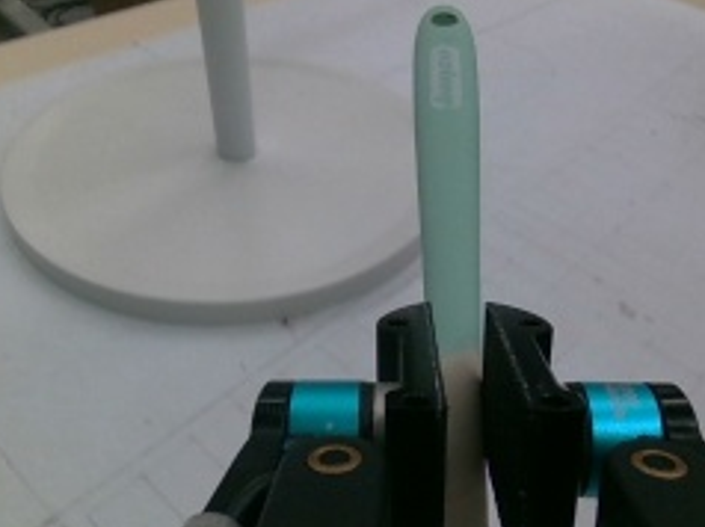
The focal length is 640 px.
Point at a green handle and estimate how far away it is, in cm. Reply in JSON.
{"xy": [451, 303], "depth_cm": 10.7}
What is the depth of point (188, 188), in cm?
28.9
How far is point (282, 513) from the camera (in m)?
0.063
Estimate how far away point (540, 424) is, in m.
0.078
